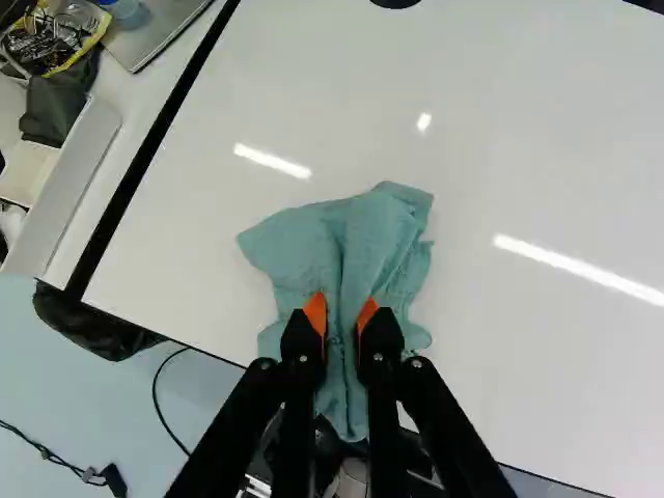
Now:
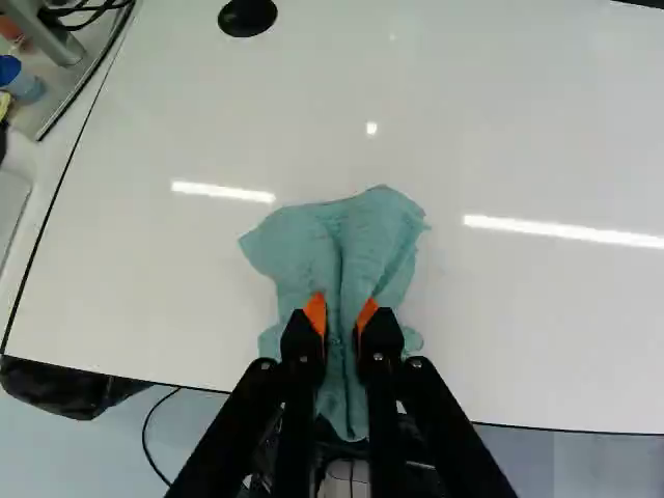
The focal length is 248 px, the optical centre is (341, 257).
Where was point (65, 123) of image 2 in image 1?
[166, 61]
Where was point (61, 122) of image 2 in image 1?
[161, 60]
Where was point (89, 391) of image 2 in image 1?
[120, 333]
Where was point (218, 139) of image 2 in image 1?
[347, 119]
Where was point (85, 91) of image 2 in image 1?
[190, 31]
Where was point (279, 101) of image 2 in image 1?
[418, 89]
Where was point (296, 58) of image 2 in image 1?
[441, 45]
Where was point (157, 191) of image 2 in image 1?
[277, 164]
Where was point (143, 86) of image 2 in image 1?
[269, 41]
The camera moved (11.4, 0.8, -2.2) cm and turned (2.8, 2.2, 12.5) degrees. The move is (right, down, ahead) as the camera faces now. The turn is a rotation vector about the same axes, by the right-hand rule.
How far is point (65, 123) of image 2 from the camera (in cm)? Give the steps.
Same point in image 1: (166, 61)
Lens distortion: too large to triangulate
Depth by eye ~ 37.7 cm
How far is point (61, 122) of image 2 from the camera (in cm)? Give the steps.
Same point in image 1: (161, 60)
Lens distortion: too large to triangulate
Depth by eye ~ 38.3 cm
